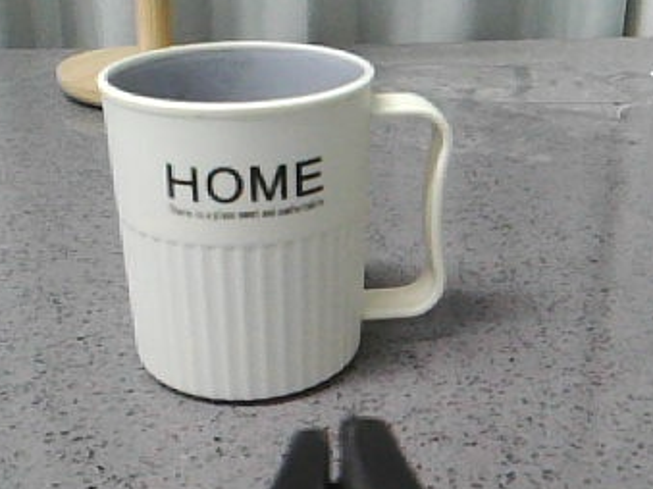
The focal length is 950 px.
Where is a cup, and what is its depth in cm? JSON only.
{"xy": [241, 216], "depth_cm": 26.8}
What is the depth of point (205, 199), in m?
0.265
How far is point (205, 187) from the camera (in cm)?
26.4
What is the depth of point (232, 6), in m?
0.785
